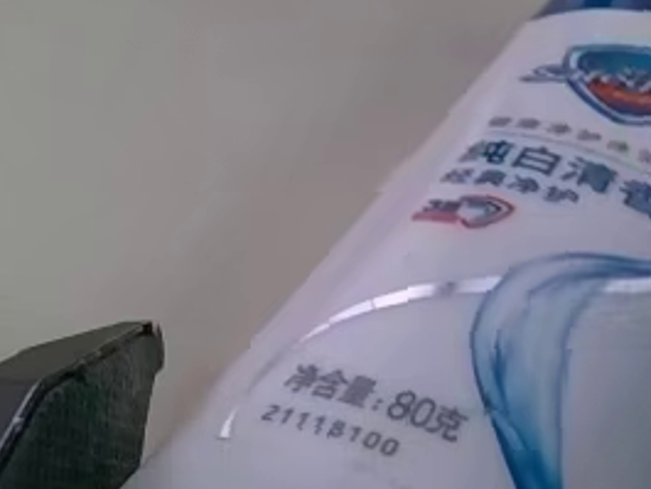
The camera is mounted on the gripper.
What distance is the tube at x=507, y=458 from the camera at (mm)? 72
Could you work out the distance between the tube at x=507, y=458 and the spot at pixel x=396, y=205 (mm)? 43
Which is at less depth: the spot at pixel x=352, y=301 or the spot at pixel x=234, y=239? spot at pixel x=352, y=301
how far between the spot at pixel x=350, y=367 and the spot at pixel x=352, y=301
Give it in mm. 9
